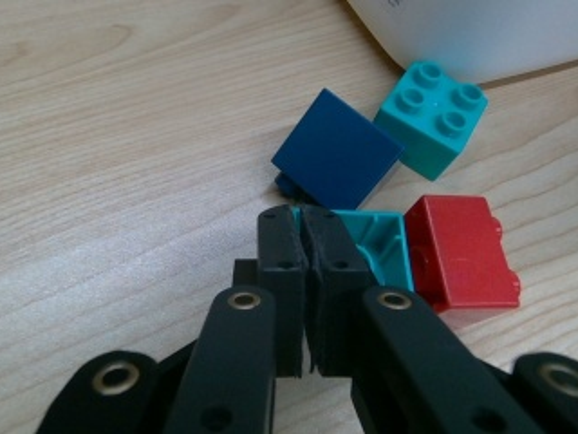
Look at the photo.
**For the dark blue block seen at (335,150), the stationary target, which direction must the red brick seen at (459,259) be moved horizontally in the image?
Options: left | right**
left

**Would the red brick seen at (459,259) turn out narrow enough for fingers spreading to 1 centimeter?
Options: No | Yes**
No

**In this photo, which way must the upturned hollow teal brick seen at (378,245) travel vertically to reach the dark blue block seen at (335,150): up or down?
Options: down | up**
up

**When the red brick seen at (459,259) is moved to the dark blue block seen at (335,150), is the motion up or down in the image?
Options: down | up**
up

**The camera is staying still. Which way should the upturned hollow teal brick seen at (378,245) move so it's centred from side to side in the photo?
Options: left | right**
left

